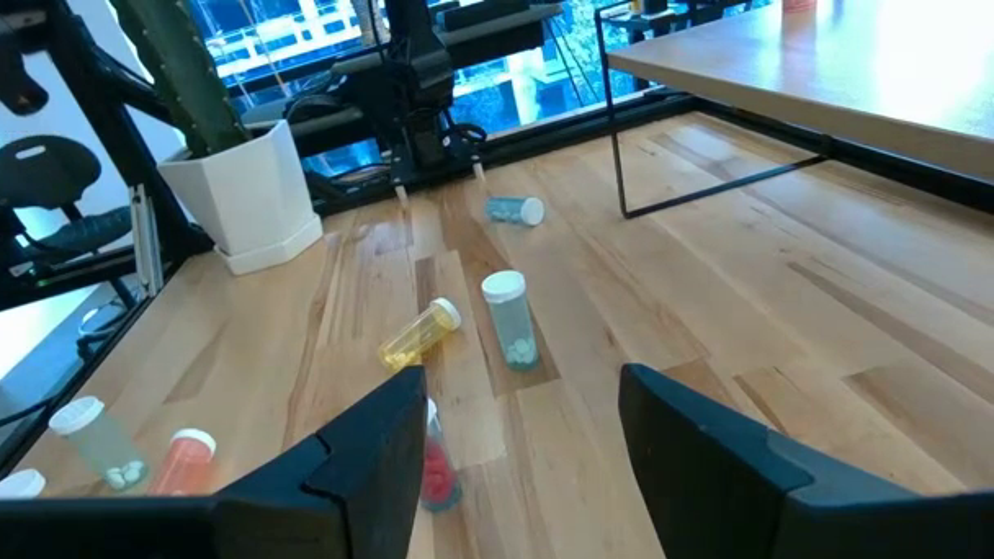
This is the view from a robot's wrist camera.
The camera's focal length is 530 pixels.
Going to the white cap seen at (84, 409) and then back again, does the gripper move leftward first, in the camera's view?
Yes

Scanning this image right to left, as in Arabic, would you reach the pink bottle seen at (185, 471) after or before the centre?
After

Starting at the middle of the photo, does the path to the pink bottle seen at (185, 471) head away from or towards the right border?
Away from

